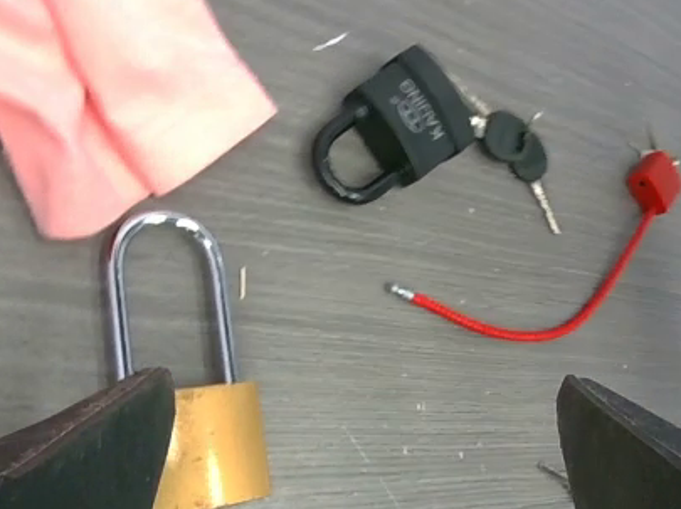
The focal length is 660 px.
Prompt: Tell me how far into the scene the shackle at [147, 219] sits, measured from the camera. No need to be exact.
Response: 26 centimeters or so.

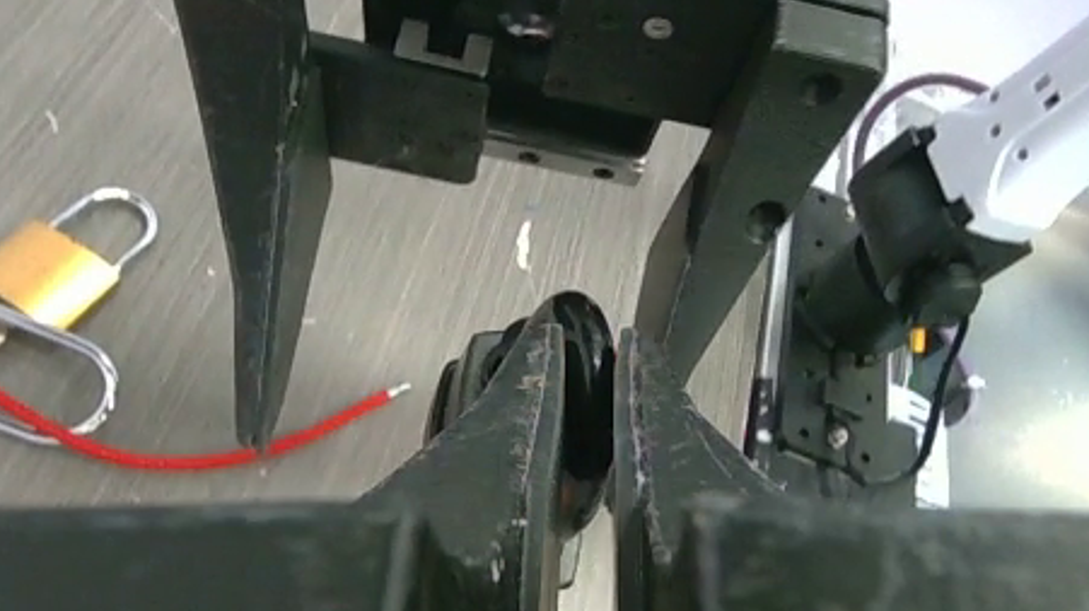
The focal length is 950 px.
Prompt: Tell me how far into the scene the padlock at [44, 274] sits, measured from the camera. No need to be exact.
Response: 41 centimeters or so.

